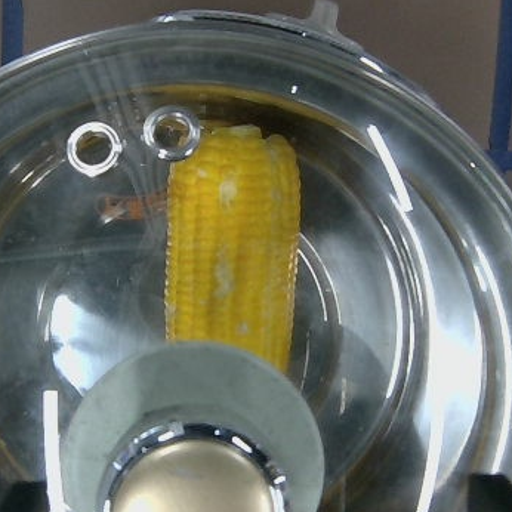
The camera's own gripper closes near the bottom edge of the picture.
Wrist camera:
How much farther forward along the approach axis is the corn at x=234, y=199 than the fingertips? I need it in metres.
About 0.094 metres.
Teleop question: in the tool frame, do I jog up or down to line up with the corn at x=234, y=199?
Up.
